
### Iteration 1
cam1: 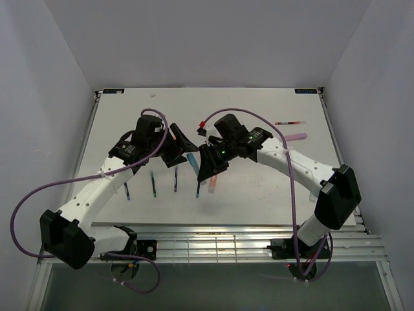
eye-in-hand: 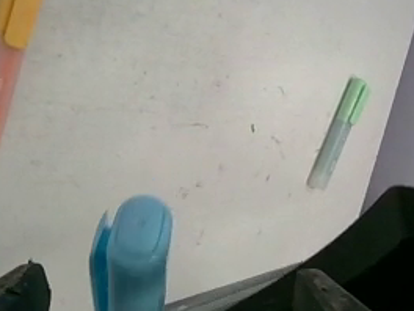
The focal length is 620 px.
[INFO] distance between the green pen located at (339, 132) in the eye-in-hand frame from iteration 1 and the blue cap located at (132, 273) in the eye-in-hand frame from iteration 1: 52.8cm

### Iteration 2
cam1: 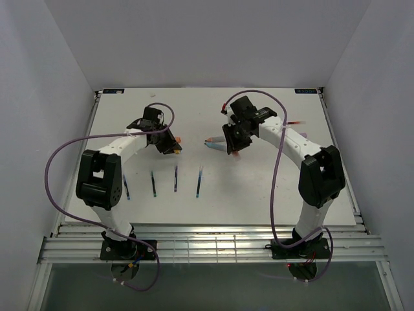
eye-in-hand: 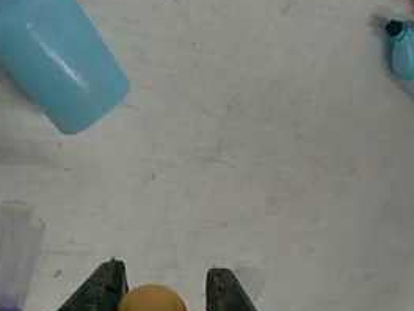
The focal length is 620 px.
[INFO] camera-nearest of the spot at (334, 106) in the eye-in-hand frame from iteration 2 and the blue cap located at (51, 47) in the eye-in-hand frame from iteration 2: the blue cap located at (51, 47) in the eye-in-hand frame from iteration 2
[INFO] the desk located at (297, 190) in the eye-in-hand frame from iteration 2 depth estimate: 25.3cm

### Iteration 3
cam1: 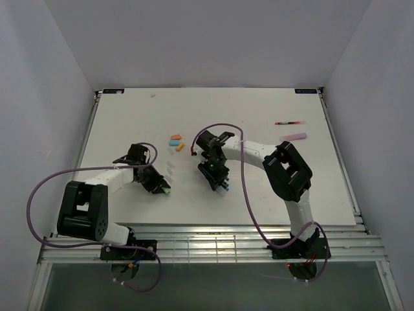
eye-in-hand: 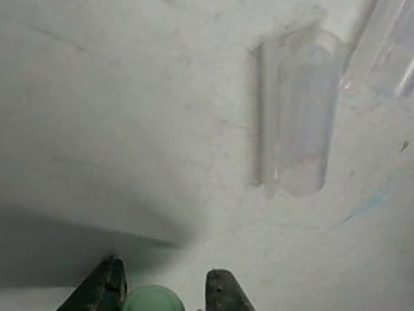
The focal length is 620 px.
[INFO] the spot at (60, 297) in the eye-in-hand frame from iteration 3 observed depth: 14.5cm
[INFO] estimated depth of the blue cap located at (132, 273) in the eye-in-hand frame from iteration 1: 13.9cm
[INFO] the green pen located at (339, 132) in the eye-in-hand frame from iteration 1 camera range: 64.2cm
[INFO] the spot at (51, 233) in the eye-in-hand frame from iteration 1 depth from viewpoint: 39.3cm
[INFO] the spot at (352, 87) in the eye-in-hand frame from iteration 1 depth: 63.8cm
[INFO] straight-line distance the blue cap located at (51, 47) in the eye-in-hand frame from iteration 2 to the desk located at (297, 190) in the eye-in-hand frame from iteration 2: 13.3cm
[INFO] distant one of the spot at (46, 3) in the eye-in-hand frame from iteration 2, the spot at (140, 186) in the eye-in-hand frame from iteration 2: the spot at (140, 186) in the eye-in-hand frame from iteration 2
